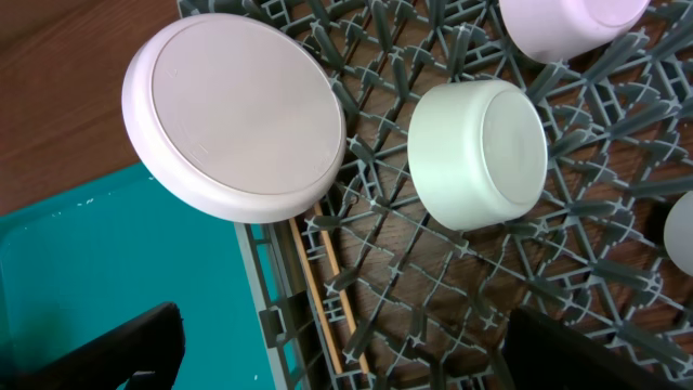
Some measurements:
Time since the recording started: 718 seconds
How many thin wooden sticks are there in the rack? There are two thin wooden sticks.
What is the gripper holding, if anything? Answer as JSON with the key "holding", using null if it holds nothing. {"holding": null}
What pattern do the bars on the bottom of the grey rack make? They make a criss-cross lattice pattern.
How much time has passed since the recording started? 718 seconds have passed since the recording started.
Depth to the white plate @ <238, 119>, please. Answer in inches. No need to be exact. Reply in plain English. 10 inches, roughly.
